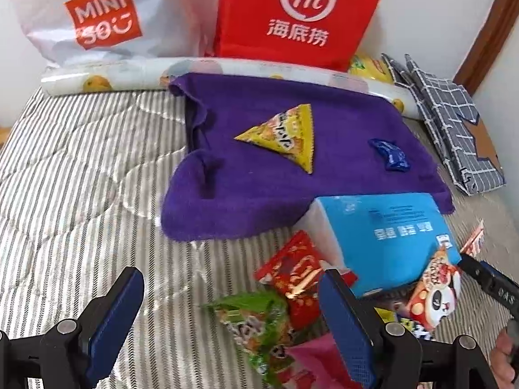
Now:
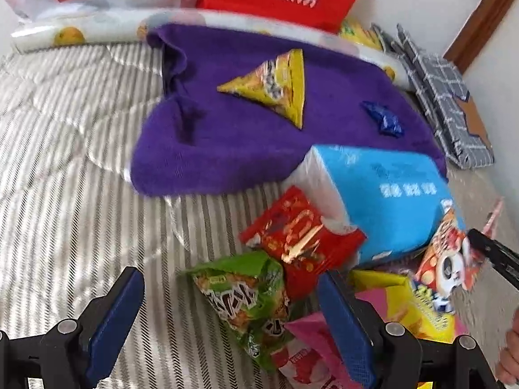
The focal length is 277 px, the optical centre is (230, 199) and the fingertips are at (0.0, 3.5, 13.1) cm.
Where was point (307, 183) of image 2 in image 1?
[312, 230]
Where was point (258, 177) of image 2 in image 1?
[271, 222]
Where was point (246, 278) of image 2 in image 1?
[255, 313]
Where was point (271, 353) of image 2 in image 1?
[277, 372]
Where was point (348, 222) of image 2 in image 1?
[343, 265]
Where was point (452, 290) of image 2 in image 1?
[441, 319]
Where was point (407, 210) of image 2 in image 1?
[400, 250]
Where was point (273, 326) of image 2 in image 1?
[279, 350]
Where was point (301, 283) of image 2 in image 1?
[302, 316]
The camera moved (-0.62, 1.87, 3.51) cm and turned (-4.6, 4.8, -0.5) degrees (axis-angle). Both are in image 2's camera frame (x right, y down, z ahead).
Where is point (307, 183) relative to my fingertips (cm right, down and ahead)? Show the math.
Same point in image 1: (312, 230)
Lens distortion: small
Corrected for the turn = (312, 230) rotated by (4.6, -4.8, 0.5) degrees = (287, 208)
Parallax in y = 208 − 183 = 25 px
Pixels from centre = 208 − 199 = 9 px
Depth = (focal length × move down − pixels from centre × move ahead) / parallax = (277 × 1.87 − 9 × 3.51) / 25 = (517.99 − 31.59) / 25 = 486.4 / 25 = 19.5 cm
Right of the camera ≈ 5.6 cm
Down from the camera ≈ -1.1 cm
Offset = (right, down, depth) − fingertips = (5.6, -1.1, 19.5) − (0.0, 3.5, 13.1) = (5.6, -4.6, 6.4) cm
Is that point where the fingertips would close? no
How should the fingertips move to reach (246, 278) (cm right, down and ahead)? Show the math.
Same point in image 1: (255, 313)
Lens distortion: too large to triangulate
Estimated depth ≈ 13.9 cm
Right of the camera = (x − centre x) × depth / focal length = (246 − 230) × 13.9 / 277 = 0.8 cm
Down from the camera = (y − centre y) × depth / focal length = (278 − 199) × 13.9 / 277 = 4.0 cm
Offset = (right, down, depth) − fingertips = (0.8, 4.0, 13.9) − (0.0, 3.5, 13.1) = (0.8, 0.5, 0.8) cm
Is that point where the fingertips would close? maybe
